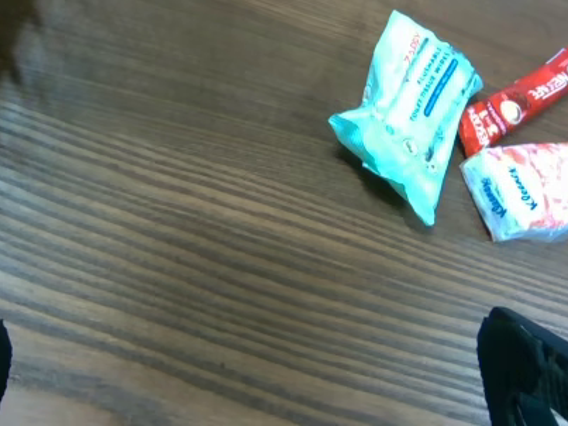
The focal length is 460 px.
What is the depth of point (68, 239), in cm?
22.1
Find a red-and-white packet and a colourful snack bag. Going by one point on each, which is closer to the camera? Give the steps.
Red-and-white packet: at (494, 116), depth ≈ 30.9 cm
Colourful snack bag: at (400, 129), depth ≈ 25.9 cm
Compare the depths: 25.9 < 30.9
Closer to the camera: colourful snack bag
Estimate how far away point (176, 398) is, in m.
0.205
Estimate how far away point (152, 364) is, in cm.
20.8
